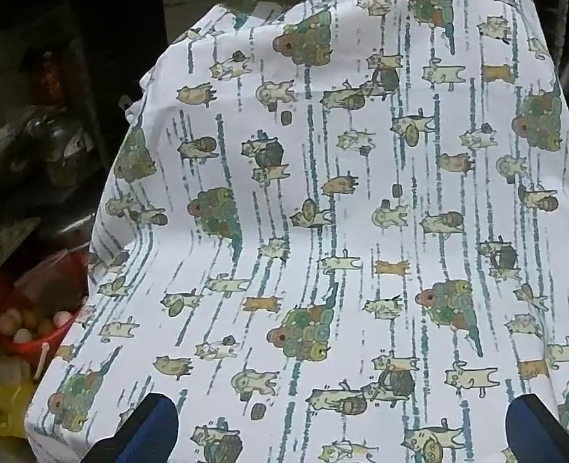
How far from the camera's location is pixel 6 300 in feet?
1.931

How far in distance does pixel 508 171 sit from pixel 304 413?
0.357 metres

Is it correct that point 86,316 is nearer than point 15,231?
Yes

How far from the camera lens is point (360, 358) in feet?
1.150

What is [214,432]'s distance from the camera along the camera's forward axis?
304 mm

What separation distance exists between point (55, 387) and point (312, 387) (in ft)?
0.937

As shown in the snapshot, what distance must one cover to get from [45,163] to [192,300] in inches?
16.61

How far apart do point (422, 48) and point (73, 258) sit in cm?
66.7

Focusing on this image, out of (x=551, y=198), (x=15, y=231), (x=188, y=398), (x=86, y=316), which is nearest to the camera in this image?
(x=188, y=398)

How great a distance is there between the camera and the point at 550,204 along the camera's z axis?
405 millimetres

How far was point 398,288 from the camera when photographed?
0.422 m

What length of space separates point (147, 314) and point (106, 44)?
1.734 feet

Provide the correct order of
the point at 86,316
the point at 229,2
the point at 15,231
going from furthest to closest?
the point at 15,231
the point at 229,2
the point at 86,316

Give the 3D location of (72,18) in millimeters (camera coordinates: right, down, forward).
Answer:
(-383, -380, 551)

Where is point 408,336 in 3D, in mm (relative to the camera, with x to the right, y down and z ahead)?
(121, 102, 364)

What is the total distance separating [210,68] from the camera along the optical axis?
16.26 inches

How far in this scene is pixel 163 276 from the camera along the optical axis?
0.491m

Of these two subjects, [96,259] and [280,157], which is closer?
[280,157]

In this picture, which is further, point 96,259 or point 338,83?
point 96,259

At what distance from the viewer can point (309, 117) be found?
1.466 ft

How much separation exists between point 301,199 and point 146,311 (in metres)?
0.228

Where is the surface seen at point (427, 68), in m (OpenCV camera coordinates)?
(0.161, -0.198, 0.419)

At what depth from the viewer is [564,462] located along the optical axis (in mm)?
60
